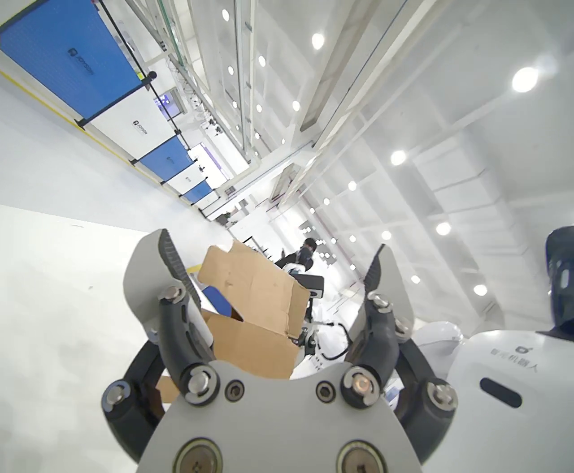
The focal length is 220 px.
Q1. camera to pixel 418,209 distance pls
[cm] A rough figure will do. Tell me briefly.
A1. In this image, the depth of pixel 418,209 is roughly 415 cm.

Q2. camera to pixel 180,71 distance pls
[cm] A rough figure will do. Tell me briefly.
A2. In this image, the depth of pixel 180,71 is roughly 528 cm.

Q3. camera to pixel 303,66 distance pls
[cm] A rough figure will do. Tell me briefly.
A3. In this image, the depth of pixel 303,66 is roughly 386 cm.

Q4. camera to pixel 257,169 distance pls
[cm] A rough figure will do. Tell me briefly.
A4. In this image, the depth of pixel 257,169 is roughly 585 cm.

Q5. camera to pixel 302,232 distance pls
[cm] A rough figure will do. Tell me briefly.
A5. In this image, the depth of pixel 302,232 is roughly 762 cm.

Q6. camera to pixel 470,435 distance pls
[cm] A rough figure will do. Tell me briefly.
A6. In this image, the depth of pixel 470,435 is roughly 30 cm.

